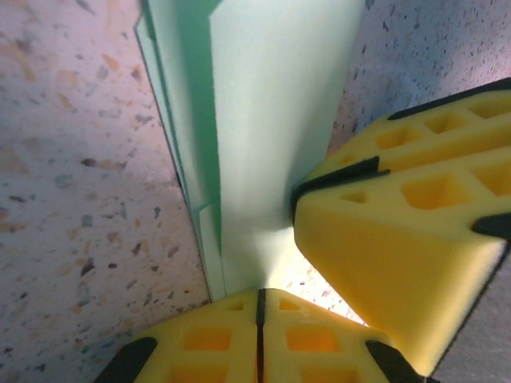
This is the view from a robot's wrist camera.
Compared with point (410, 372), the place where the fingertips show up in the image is higher.
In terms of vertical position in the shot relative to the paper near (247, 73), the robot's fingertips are further down.
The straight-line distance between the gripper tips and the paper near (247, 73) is 67mm.
